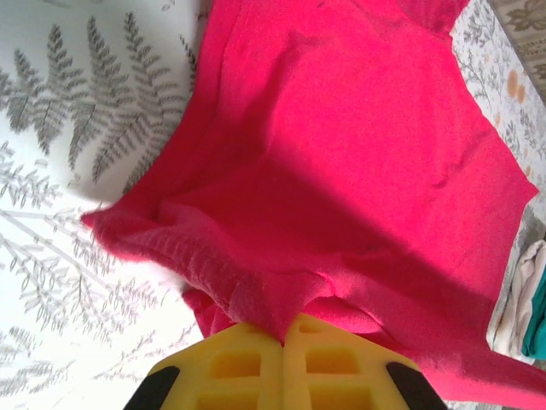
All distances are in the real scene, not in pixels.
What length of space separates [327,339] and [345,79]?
9.80 inches

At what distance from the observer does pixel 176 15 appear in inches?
7.57

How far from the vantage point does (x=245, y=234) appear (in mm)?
233

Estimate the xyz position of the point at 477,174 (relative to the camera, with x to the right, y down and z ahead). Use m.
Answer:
(0.268, -0.041, 0.438)

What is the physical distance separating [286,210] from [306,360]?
0.19m

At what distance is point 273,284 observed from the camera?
90mm

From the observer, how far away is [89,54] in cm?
16.9

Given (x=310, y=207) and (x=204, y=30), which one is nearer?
(x=204, y=30)

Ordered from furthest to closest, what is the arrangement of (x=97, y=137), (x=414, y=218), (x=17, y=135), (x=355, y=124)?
1. (x=414, y=218)
2. (x=355, y=124)
3. (x=97, y=137)
4. (x=17, y=135)

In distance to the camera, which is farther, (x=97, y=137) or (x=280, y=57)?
(x=280, y=57)

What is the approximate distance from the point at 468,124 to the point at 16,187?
450mm

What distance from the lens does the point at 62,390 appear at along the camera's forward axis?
0.596 ft

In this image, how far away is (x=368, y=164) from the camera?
311 mm

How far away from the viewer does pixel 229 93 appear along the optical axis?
0.21 meters

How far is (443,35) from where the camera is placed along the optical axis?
34.1 centimetres

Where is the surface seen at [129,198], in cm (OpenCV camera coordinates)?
(-8.2, -0.4, 18.4)

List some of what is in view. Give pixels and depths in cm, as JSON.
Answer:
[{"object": "red-pink shirt", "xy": [341, 163], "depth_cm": 28.8}]

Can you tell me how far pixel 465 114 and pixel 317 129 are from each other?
242 millimetres
